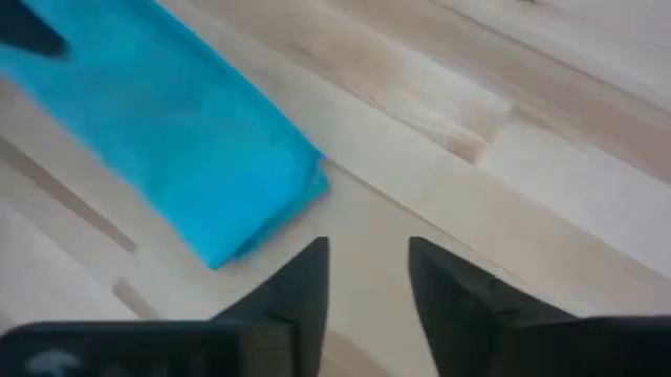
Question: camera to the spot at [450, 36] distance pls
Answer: Approx. 21.5 cm.

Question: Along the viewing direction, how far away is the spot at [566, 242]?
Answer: Approx. 19.6 cm.

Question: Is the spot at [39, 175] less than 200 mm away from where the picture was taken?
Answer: No.

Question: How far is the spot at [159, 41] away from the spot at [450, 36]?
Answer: Approx. 21.3 cm.

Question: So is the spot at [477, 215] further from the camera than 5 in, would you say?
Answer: Yes.

